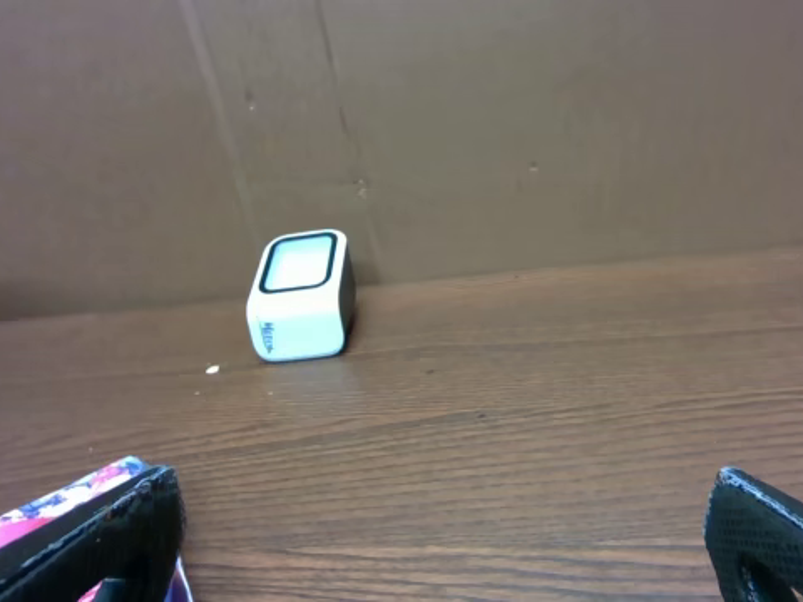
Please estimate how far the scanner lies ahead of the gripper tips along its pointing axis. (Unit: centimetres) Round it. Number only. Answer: 39
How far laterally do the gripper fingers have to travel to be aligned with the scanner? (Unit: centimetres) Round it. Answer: left: 13
